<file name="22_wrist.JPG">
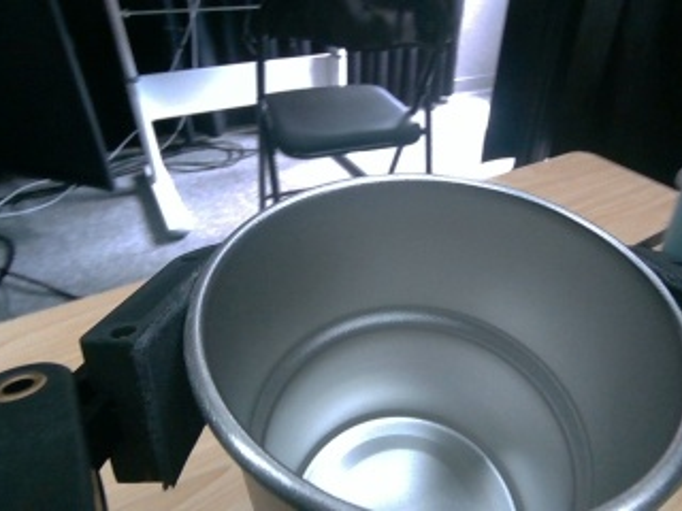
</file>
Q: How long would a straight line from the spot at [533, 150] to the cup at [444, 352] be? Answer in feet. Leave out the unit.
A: 5.0
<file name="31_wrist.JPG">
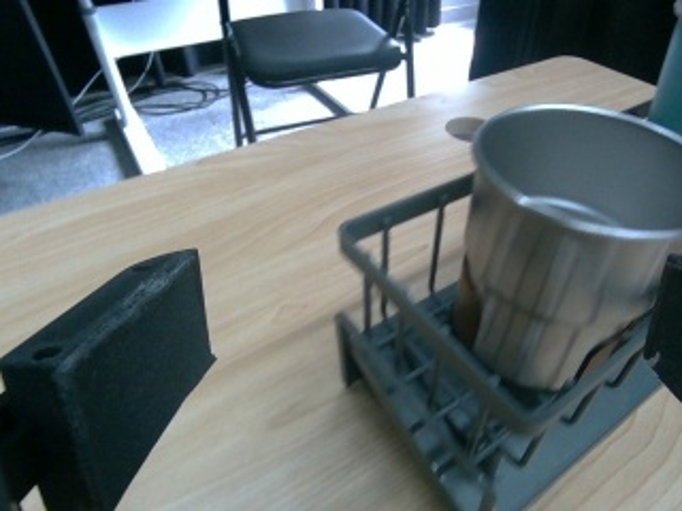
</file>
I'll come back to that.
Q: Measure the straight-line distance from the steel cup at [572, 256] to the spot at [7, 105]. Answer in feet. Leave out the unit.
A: 5.8
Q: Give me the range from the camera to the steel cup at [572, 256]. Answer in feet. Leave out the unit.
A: 0.4
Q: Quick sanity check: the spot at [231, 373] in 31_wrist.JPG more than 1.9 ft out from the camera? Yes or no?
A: no
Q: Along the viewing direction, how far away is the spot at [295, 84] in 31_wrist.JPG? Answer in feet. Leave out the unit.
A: 3.4
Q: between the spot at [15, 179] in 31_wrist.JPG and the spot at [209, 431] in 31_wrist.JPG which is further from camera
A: spot at [15, 179] in 31_wrist.JPG
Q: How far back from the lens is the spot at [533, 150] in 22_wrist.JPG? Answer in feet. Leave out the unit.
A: 4.8
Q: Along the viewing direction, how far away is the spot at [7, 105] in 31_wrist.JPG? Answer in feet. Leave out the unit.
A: 4.8
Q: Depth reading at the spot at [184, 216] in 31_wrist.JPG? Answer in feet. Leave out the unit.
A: 1.1
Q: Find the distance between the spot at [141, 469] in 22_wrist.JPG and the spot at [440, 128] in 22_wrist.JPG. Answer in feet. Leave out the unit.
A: 7.5
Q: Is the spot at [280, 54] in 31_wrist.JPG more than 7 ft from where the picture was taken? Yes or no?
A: no
